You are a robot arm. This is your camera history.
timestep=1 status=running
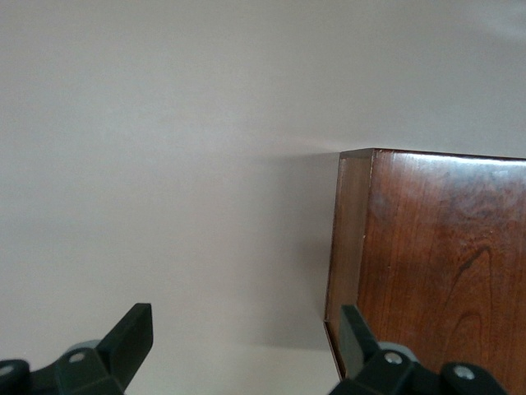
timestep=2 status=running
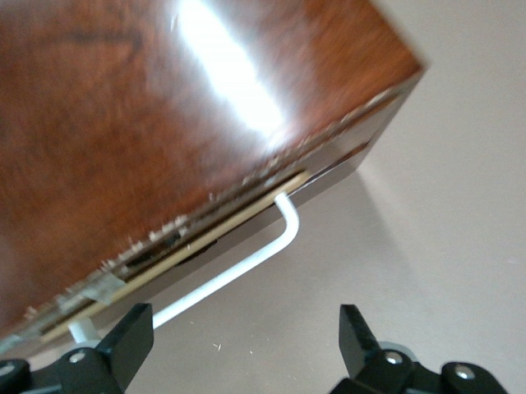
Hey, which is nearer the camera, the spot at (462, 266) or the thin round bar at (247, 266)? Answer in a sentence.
For the spot at (462, 266) versus the thin round bar at (247, 266), closer to the camera is the thin round bar at (247, 266).
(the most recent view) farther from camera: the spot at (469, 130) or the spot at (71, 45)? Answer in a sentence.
Measured from the camera, the farther of the spot at (469, 130) and the spot at (71, 45) is the spot at (469, 130).
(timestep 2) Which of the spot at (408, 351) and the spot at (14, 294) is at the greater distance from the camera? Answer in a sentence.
Of the spot at (408, 351) and the spot at (14, 294), the camera is farther from the spot at (408, 351).
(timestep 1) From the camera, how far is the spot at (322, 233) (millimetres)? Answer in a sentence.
The distance from the camera to the spot at (322, 233) is 626mm.
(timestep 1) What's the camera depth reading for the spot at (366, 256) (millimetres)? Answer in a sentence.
The z-distance from the camera to the spot at (366, 256) is 412mm.
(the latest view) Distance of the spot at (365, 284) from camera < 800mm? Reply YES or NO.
YES
